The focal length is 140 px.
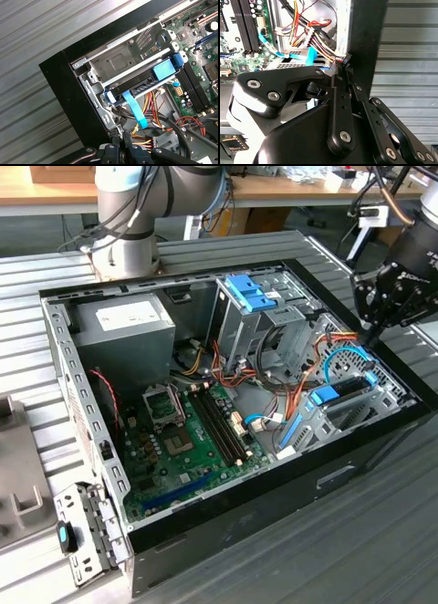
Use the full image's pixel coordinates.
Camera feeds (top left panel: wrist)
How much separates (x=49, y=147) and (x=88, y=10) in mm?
372

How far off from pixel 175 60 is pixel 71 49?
0.140 meters

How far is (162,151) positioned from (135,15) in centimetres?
15.3

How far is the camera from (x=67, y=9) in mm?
341

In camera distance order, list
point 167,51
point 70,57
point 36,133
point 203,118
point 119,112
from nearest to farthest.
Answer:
point 70,57
point 167,51
point 119,112
point 203,118
point 36,133

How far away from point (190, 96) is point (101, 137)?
260mm

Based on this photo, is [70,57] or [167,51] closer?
[70,57]

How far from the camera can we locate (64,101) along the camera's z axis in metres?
0.172

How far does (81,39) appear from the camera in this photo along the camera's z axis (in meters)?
0.169

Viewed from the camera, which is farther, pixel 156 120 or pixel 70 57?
pixel 156 120

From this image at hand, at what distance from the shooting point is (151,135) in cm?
34.9

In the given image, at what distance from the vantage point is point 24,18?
341 mm

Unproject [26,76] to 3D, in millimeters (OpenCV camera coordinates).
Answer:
(-215, -18, 348)

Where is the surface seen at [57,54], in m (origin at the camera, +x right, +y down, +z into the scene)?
(-0.065, -0.037, 0.170)

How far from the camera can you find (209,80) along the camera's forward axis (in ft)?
1.083

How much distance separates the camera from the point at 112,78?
0.191 metres

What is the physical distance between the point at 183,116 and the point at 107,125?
0.244 m

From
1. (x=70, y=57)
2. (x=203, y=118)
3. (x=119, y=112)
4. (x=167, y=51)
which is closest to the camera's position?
(x=70, y=57)

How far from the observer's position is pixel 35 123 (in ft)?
1.157

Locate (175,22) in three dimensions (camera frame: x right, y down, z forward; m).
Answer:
(0.161, -0.148, 0.325)

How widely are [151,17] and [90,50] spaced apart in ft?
0.285

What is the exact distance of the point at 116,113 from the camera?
0.288m

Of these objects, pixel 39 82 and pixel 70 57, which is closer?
pixel 70 57
